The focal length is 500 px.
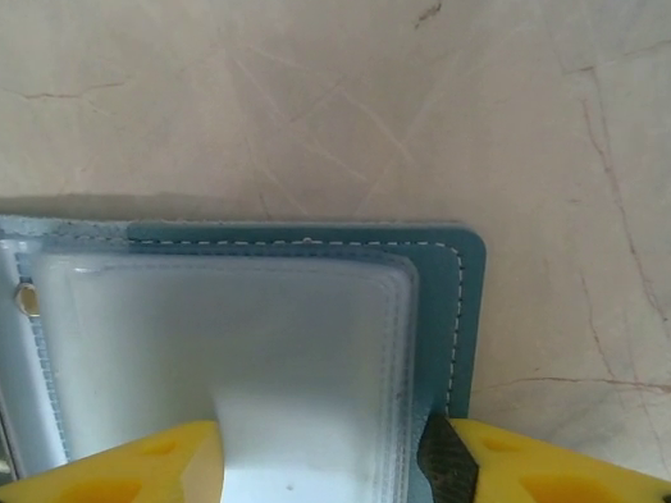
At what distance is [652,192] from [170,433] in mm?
85

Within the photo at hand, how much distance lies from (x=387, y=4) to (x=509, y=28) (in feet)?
0.057

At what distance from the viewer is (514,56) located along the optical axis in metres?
0.072

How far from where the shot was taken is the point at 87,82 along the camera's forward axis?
0.077 metres

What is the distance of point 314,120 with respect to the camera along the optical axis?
3.05 inches

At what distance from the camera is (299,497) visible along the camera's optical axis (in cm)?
9.6

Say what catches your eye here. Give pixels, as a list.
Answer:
- clear sleeves [224, 319]

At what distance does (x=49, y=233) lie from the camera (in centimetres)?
8.6

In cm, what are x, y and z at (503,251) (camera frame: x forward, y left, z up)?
(8.3, -2.7, 0.0)

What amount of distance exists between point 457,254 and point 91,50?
0.215 feet

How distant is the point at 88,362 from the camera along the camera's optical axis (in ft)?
0.289

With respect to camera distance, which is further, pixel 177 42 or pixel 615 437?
pixel 615 437

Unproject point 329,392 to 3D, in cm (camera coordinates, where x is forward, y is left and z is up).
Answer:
(8.8, 0.1, -2.5)

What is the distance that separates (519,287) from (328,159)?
0.038 m

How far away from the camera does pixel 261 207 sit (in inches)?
3.27

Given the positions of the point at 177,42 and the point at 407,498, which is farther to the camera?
the point at 407,498

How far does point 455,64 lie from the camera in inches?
2.88
